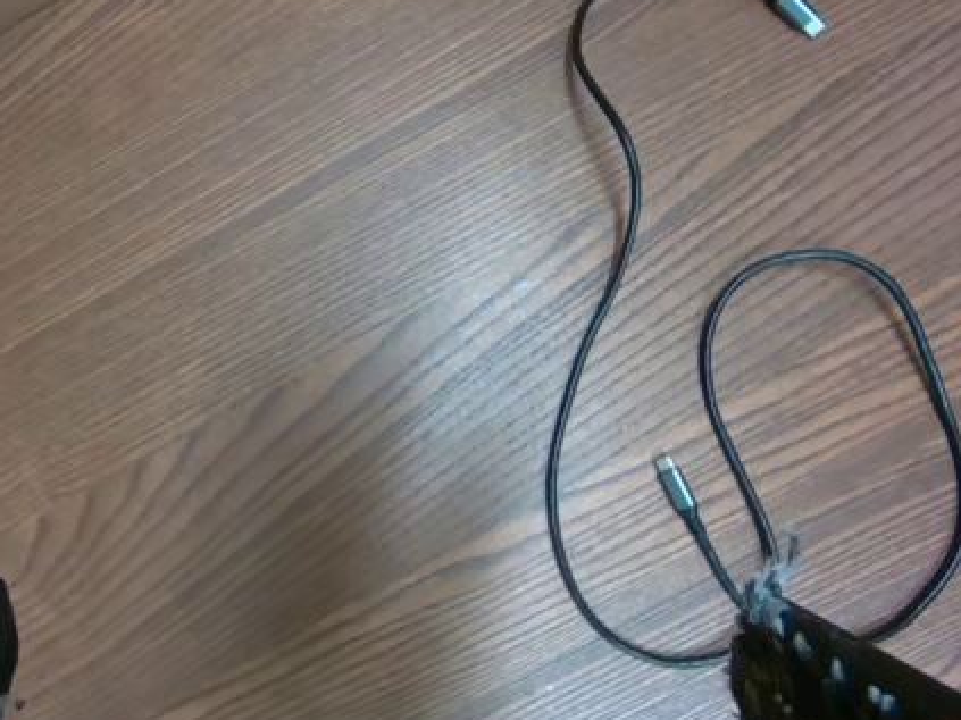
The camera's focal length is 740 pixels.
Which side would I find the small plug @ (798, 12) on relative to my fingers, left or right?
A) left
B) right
B
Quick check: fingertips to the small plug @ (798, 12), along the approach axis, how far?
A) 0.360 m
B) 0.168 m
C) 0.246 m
A
